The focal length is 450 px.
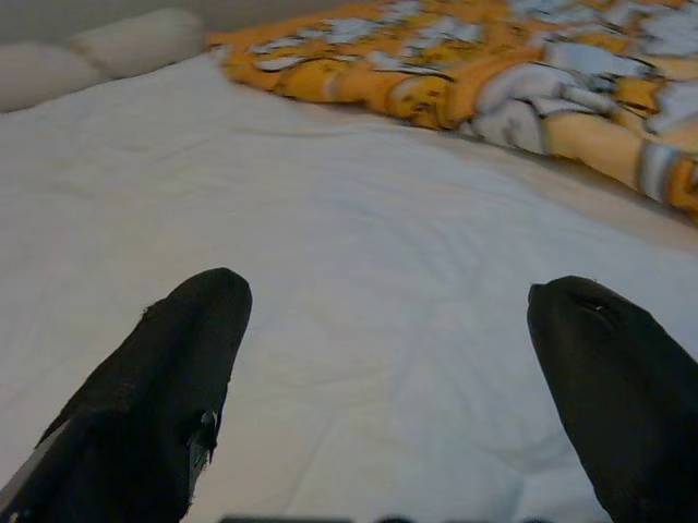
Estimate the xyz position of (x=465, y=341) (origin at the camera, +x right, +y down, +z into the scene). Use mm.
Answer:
(81, 58, 323)

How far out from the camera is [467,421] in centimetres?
28.4

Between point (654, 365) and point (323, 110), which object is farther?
point (323, 110)

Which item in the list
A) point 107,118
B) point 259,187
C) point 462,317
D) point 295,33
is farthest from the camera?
point 295,33

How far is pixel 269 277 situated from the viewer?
40.6 cm

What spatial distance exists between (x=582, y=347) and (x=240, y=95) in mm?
830

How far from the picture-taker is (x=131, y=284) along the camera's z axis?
427mm

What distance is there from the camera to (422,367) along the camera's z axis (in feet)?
1.024

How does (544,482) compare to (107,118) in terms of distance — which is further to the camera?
(107,118)

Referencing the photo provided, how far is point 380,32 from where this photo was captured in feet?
3.064

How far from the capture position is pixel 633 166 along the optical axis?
37.7cm

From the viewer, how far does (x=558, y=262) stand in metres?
0.365

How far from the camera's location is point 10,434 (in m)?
0.315

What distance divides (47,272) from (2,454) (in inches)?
8.46

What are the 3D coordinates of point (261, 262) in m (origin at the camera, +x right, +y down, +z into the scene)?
(-0.088, 0.000, 0.424)

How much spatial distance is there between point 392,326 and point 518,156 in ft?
0.885

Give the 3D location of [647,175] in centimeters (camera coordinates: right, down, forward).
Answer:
(24.6, -7.3, 37.0)

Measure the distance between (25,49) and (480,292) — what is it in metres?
1.156

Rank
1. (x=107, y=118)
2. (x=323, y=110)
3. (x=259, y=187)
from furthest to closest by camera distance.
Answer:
(x=107, y=118) → (x=323, y=110) → (x=259, y=187)

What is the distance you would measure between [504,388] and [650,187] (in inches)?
8.78

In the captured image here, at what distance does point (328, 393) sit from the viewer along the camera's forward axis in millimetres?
307

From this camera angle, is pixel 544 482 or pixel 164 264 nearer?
pixel 544 482

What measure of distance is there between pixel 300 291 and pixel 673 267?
0.976 feet
